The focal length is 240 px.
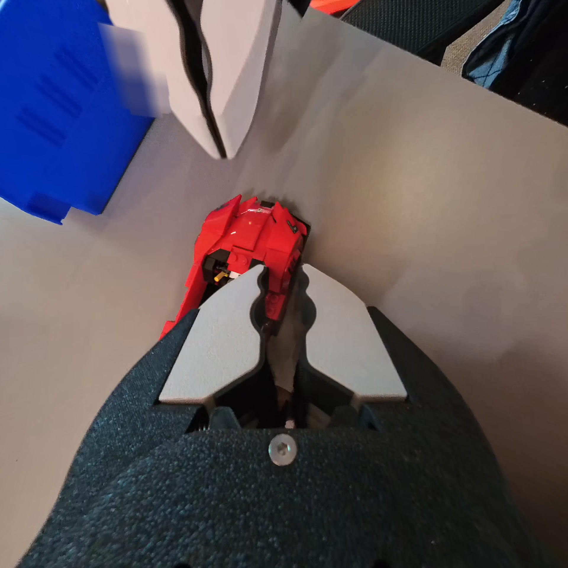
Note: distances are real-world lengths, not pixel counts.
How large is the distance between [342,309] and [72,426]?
23.7 cm

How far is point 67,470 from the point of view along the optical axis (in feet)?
0.601

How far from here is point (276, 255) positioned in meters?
0.145

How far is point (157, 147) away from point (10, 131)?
9.5 cm

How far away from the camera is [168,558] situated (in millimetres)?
37

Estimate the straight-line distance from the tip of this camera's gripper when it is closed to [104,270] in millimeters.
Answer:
170

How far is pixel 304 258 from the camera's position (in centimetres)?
16.8

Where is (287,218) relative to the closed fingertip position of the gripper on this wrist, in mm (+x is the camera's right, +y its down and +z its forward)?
(2, -33, 8)

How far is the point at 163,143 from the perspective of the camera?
0.219 m

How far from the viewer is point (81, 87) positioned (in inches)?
6.55

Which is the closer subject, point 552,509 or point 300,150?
point 552,509

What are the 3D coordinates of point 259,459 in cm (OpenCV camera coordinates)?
(-0.5, 3.6, 4.8)

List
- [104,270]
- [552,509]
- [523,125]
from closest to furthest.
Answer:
1. [552,509]
2. [523,125]
3. [104,270]

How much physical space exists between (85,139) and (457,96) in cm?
27.0

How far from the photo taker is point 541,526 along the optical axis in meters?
0.115

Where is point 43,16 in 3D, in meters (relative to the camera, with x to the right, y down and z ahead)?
(-0.138, -0.154, 0.137)

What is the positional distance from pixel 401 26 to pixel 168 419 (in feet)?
1.108

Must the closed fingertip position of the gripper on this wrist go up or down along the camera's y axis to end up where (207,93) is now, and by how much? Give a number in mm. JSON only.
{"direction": "up", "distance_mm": 65}

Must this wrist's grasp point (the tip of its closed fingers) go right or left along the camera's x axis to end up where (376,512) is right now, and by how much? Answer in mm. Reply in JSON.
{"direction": "right", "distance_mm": 16}

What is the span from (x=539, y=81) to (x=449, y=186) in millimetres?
122

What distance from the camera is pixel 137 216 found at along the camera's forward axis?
21.1 cm

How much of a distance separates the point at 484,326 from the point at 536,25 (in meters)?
0.432

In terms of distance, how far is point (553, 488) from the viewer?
0.383 feet

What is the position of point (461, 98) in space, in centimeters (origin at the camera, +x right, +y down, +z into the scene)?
(11.9, -12.5, 16.0)

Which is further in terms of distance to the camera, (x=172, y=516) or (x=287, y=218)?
(x=287, y=218)

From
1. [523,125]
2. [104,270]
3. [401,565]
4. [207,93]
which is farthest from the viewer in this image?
[104,270]

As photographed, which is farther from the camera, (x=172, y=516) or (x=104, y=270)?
(x=104, y=270)
